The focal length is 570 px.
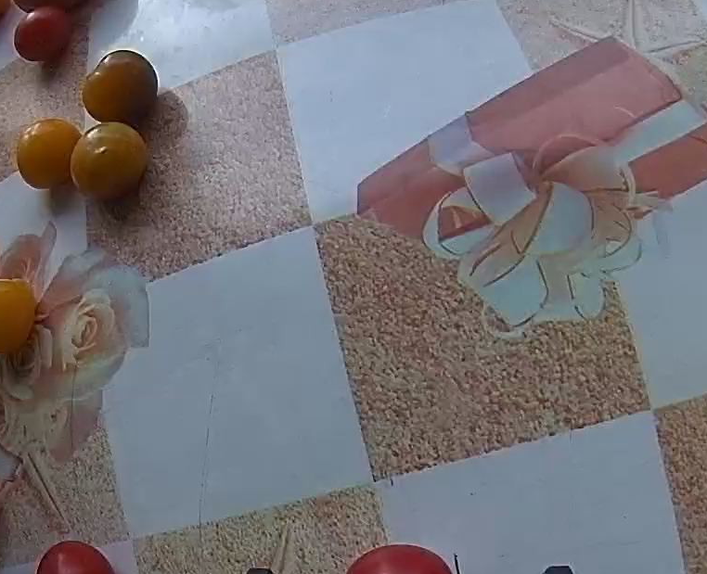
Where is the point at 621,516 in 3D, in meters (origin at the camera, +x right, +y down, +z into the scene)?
(0.060, 0.049, 0.108)

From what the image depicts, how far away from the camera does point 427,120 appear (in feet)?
0.48

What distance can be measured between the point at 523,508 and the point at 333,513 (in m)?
0.04

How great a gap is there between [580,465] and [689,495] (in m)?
0.03

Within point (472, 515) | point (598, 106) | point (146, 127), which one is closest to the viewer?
point (472, 515)

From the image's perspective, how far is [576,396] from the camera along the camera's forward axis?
11.9cm

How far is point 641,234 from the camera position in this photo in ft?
0.42

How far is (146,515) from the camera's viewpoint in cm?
12.9

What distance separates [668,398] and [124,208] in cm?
15.1

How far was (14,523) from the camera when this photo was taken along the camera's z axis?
13.6 centimetres

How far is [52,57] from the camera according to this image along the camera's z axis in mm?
182

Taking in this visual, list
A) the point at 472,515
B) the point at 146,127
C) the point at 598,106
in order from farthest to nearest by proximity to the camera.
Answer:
the point at 146,127
the point at 598,106
the point at 472,515

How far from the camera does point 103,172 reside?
0.471 feet

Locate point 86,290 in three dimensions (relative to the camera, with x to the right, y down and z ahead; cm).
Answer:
(-7.6, -0.3, 15.1)

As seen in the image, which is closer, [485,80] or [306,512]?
[306,512]

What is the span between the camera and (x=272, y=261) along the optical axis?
14.1cm

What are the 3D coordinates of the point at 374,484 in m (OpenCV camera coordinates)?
(0.004, 0.044, 0.121)

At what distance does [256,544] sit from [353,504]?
0.03 metres

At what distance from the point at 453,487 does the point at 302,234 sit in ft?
0.23

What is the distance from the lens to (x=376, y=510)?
0.12m

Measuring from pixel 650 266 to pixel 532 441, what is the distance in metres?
0.05

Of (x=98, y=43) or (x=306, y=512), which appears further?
(x=98, y=43)

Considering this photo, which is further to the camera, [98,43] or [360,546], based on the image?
[98,43]
